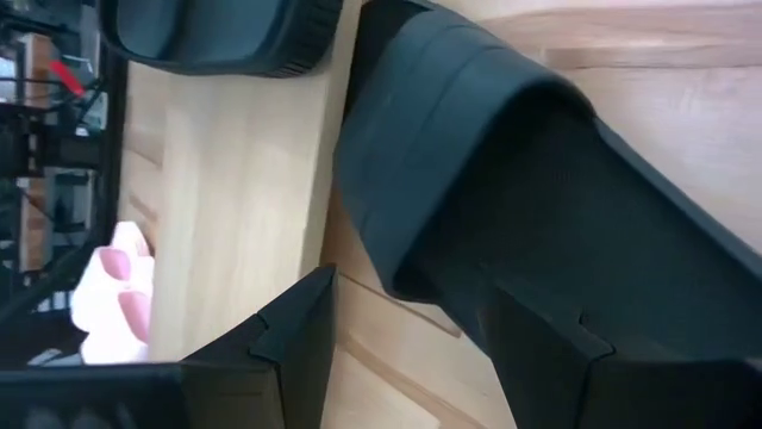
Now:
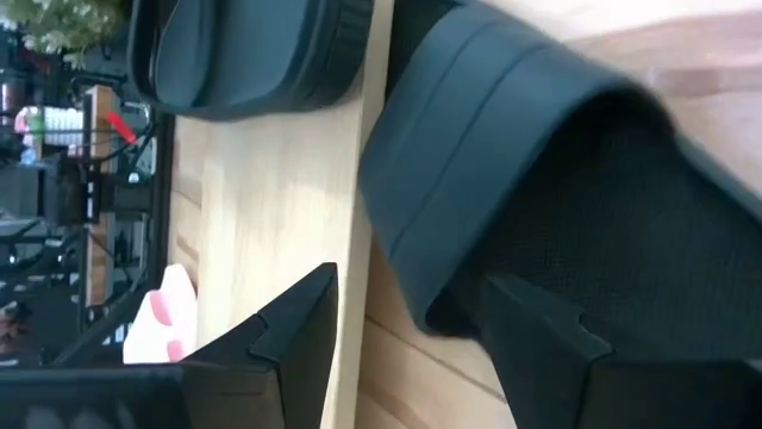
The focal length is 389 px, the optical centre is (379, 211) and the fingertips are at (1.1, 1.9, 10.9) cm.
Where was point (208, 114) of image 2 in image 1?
[176, 69]
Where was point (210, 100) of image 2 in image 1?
[178, 55]
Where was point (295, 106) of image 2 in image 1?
[270, 71]
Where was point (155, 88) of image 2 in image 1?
[118, 36]
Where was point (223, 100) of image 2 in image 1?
[192, 57]
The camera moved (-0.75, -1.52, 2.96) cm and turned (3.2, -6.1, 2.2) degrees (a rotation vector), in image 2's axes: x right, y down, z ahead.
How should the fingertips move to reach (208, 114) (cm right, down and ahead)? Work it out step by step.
Same point in image 1: (176, 69)
Lens distortion: small, but the point shifts too little to triangulate reliably
Depth ≈ 21.2 cm
Right of the camera = (x - centre x) · depth / focal length = (208 - 379) · 21.2 / 389 = -9.3 cm
Down from the camera = (y - centre y) · depth / focal length = (114 - 211) · 21.2 / 389 = -5.3 cm
Offset = (right, down, depth) - fingertips = (-9.3, -5.3, 21.2) - (1.1, 1.9, 10.9) = (-10.4, -7.2, 10.3) cm
Would the fingertips close on that exact spot? no
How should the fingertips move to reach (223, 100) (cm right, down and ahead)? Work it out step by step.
Same point in image 1: (192, 57)
Lens distortion: small, but the point shifts too little to triangulate reliably
Depth ≈ 20.6 cm
Right of the camera = (x - centre x) · depth / focal length = (223 - 379) · 20.6 / 389 = -8.3 cm
Down from the camera = (y - centre y) · depth / focal length = (100 - 211) · 20.6 / 389 = -5.9 cm
Offset = (right, down, depth) - fingertips = (-8.3, -5.9, 20.6) - (1.1, 1.9, 10.9) = (-9.4, -7.8, 9.7) cm
Would the fingertips close on that exact spot? no
